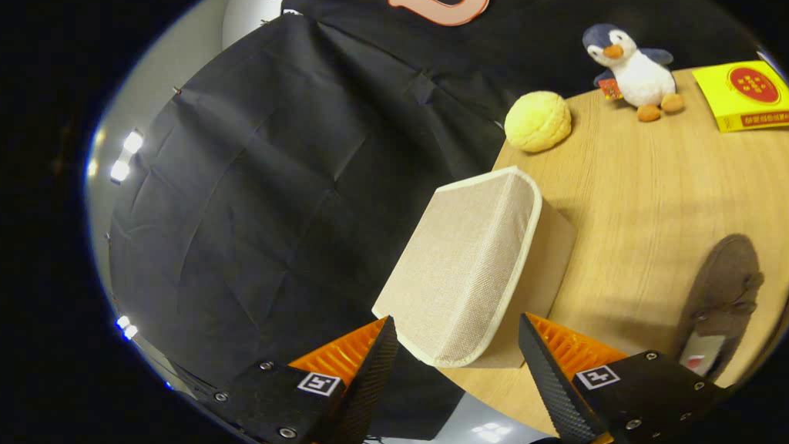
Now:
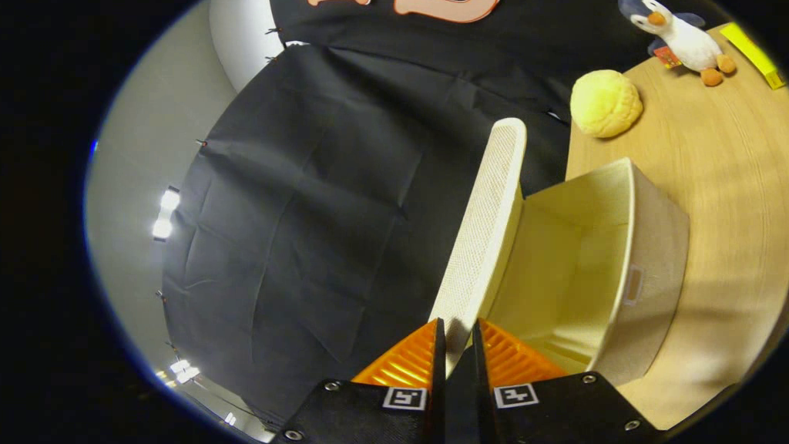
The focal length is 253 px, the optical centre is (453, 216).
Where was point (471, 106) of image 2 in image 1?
[424, 101]
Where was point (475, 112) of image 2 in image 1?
[427, 107]
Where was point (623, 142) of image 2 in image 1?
[543, 158]
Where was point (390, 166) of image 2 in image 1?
[334, 143]
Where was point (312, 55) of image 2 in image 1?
[300, 26]
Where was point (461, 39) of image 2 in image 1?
[436, 39]
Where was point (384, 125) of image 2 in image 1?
[340, 103]
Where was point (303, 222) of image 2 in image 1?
[244, 181]
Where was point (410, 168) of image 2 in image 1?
[352, 147]
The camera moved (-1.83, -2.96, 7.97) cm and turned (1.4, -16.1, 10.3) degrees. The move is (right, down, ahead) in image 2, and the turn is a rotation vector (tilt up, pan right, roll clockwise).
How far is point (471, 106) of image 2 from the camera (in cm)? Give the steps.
Match in image 1: (424, 101)
Lens distortion: too large to triangulate
Depth: about 100.2 cm
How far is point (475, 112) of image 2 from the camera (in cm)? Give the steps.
Match in image 1: (427, 107)
Lens distortion: too large to triangulate
Depth: about 100.7 cm
